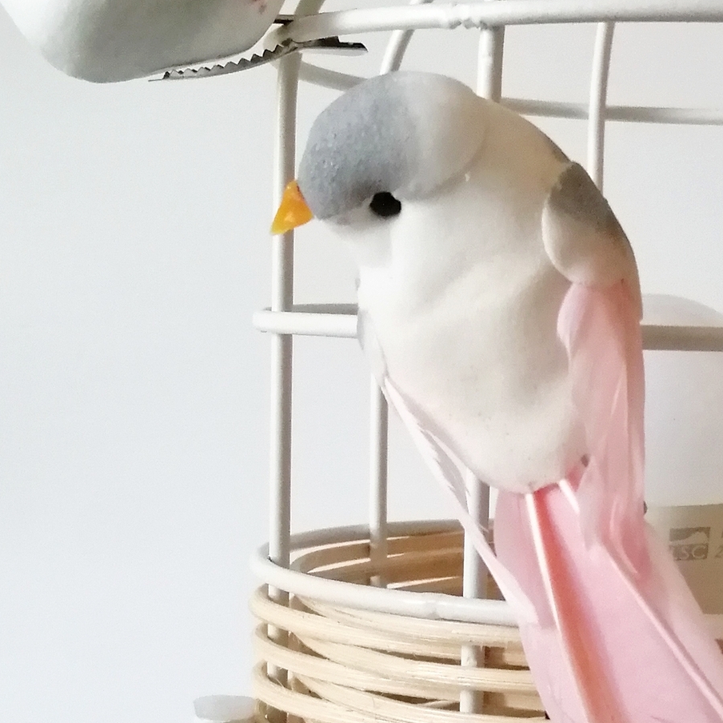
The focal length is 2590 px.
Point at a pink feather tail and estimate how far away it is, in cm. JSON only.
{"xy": [661, 645], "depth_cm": 45.9}
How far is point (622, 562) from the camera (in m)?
0.456
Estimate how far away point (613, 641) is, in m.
0.464
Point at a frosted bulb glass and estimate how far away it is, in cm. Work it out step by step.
Position in the image: (709, 456)
Edge pixels: (689, 300), (721, 608)
Span in pixels = √((721 - 689)² + (608 - 300)²) = 310 px
Real span ≈ 6.8 cm
Depth = focal length · real span / span in pixels = 2590 · 6.8 / 310 = 56.8 cm
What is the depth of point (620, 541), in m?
0.457
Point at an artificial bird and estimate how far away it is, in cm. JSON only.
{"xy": [561, 472], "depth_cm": 46.1}
